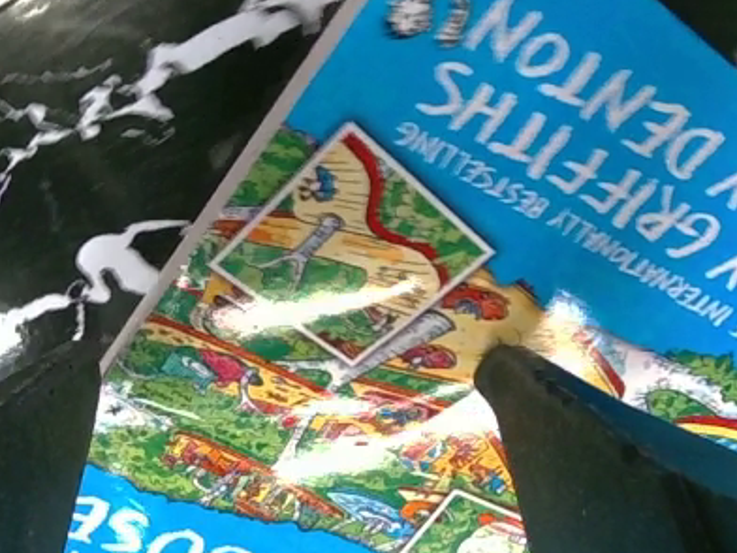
The nearer to the camera, of the point at 34,345 and the point at 664,111, is the point at 664,111.
Measured point to point, the point at 34,345 and the point at 213,96 are 8.0 centimetres apart.
A straight line from the point at 615,309 to the point at 664,111 would be 4.0 centimetres long.
